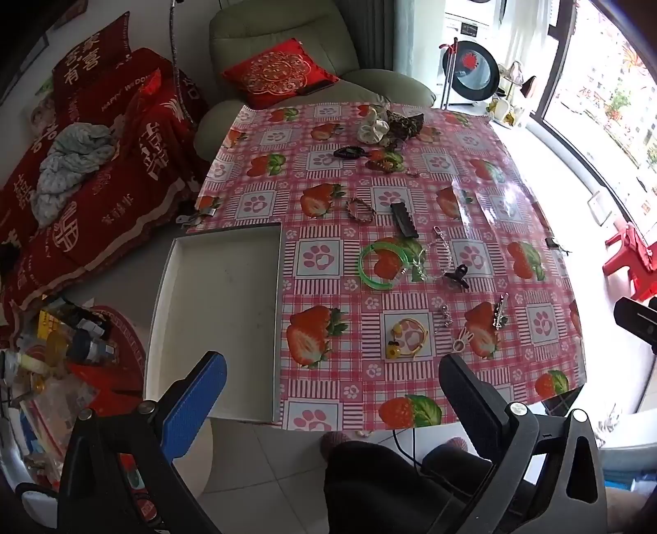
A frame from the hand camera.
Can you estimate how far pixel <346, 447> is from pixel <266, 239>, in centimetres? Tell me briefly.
Close to 60 centimetres.

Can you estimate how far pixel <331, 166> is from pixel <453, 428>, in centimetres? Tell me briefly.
Close to 92 centimetres.

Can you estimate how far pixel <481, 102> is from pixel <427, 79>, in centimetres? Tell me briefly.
Close to 118 centimetres.

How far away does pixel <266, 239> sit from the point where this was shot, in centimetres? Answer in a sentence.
It's roughly 40 centimetres from the lens.

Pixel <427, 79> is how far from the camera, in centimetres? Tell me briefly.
Depth: 103 centimetres.

